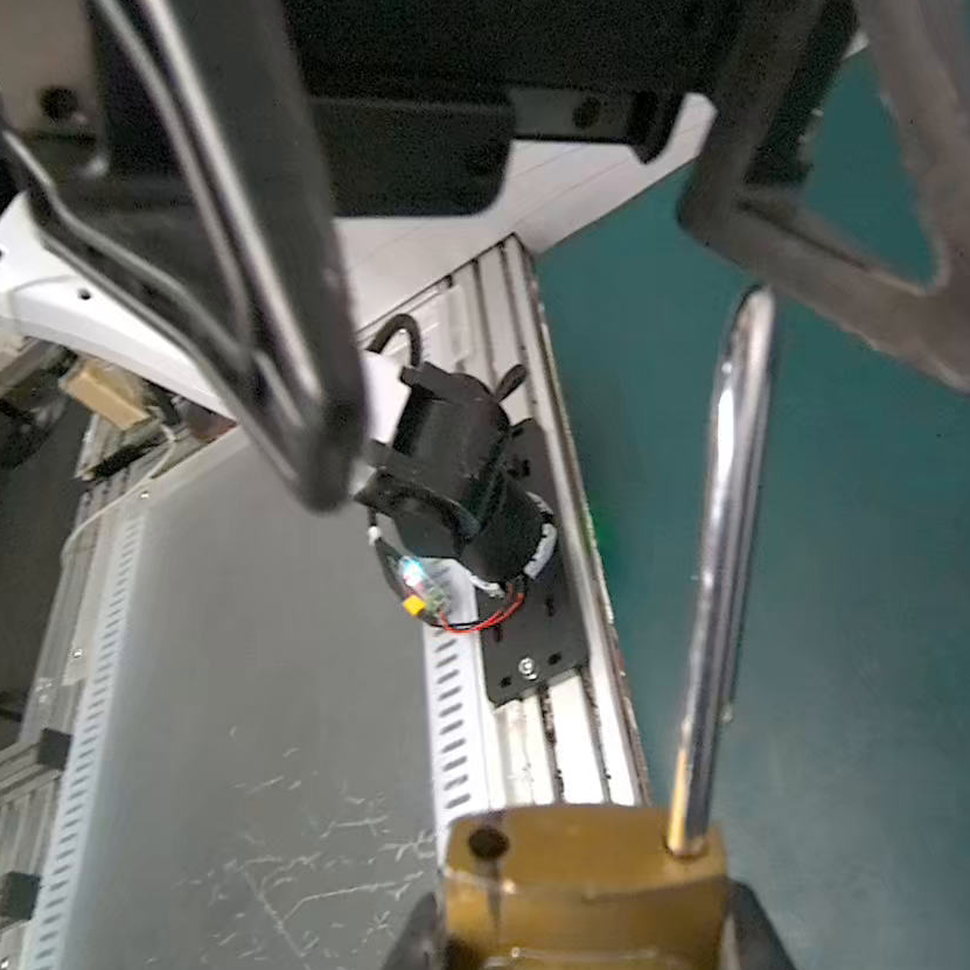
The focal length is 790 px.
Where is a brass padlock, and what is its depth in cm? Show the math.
Location: (579, 914)
Edge pixels: (448, 941), (719, 941)
Size in pixels = 719 − 448 = 271 px
Physical size ≈ 2.8 cm
Depth = focal length × physical size / size in pixels = 790 × 2.8 / 271 = 8.2 cm
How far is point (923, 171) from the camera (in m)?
0.109
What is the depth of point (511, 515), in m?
0.496
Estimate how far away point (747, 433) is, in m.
0.071
